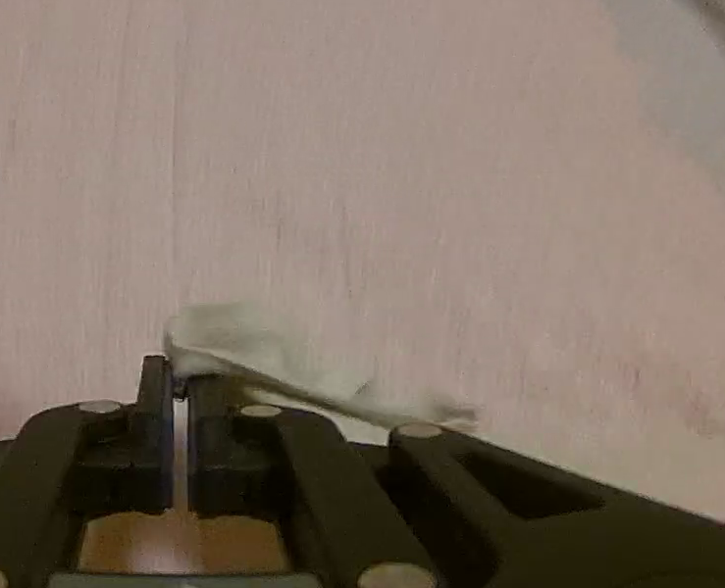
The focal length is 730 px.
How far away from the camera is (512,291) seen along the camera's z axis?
0.953 ft

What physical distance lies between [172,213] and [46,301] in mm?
58

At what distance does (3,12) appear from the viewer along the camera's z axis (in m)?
0.269

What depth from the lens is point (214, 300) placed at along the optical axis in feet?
0.754

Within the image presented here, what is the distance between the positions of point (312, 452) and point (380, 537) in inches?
0.95

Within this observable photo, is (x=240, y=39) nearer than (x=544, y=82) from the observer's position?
Yes

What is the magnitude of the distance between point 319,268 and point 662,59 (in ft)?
1.370

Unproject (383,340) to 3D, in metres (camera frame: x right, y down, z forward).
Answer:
(0.007, 0.016, 0.249)

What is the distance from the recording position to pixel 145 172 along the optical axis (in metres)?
0.250

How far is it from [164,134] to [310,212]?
63 millimetres

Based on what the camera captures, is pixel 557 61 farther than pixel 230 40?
Yes

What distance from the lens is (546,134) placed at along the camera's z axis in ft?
1.234

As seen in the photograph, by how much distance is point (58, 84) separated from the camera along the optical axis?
25.8 cm

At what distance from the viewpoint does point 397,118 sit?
1.085 ft

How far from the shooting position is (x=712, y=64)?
58.6cm

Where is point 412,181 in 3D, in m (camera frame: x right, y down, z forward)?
(0.022, -0.046, 0.307)

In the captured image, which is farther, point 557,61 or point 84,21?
point 557,61

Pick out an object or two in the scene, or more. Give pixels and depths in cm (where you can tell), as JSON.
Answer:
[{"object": "pink bedspread", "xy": [3, 62], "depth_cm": 25.3}, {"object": "pale garment", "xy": [278, 356]}]
